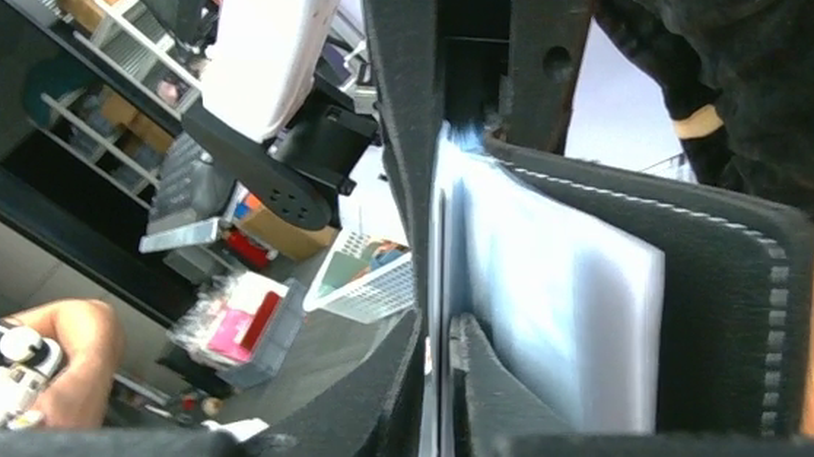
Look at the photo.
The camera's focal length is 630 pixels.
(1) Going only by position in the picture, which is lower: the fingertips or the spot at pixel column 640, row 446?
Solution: the spot at pixel column 640, row 446
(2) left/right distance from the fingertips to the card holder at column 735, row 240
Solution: 4.4 cm right
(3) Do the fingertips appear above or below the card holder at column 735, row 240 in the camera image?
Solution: below
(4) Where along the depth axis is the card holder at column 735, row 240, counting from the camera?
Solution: 8.7 cm
